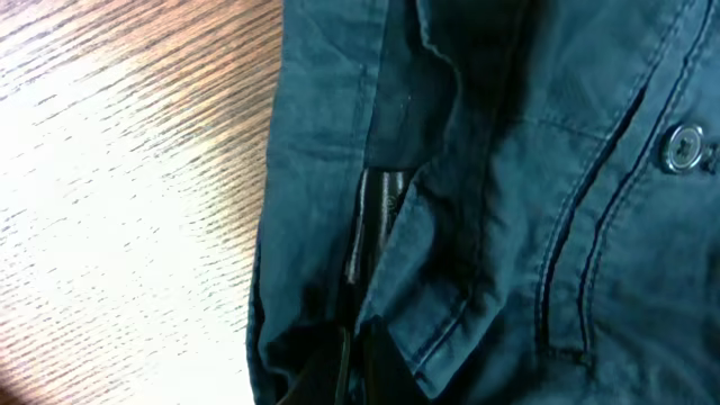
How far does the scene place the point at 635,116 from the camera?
100 mm

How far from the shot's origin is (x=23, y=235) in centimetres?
9.7

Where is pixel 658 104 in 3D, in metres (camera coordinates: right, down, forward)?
(0.083, -0.027, 0.100)

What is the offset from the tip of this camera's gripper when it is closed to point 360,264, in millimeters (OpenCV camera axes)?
(1, -17, 6)

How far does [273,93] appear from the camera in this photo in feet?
0.324

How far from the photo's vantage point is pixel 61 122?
92 mm

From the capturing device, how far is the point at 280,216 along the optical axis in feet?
0.312

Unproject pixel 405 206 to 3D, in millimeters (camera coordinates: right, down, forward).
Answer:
(12, 1, 101)

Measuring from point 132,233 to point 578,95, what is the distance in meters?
0.129

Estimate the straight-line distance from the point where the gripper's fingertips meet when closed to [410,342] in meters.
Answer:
0.018

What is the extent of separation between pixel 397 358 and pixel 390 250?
3.5 centimetres

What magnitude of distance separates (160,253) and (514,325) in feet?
0.358

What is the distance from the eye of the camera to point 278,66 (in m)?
0.097

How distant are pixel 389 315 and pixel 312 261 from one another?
0.088 feet

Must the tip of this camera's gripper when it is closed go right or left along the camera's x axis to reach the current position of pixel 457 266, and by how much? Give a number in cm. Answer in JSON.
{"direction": "right", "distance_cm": 2.9}

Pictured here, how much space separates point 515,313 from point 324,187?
7.1 centimetres

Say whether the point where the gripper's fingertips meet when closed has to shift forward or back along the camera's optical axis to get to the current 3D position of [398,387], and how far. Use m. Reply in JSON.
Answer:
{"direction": "back", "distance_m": 0.036}

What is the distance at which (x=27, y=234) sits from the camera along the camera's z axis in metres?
0.097

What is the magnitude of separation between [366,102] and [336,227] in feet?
0.111

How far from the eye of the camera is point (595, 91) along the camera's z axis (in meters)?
0.099

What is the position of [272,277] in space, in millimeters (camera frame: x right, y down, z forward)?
(-23, 20, 96)

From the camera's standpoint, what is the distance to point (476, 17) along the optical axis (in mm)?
95
